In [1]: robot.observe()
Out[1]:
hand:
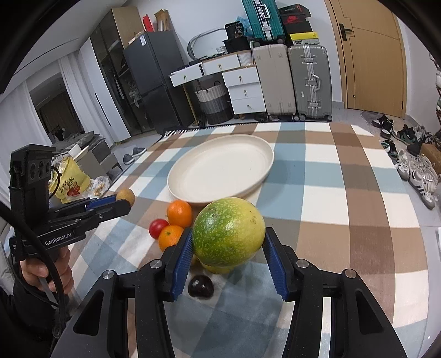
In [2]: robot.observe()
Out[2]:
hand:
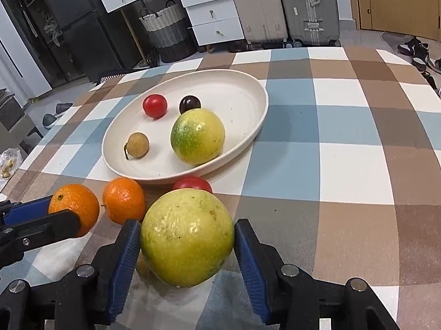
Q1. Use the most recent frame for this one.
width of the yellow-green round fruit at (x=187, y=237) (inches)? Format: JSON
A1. {"estimate_in": 1.8}

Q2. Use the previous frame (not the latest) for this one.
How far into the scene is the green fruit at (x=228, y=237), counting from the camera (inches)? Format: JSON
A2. {"estimate_in": 3.6}

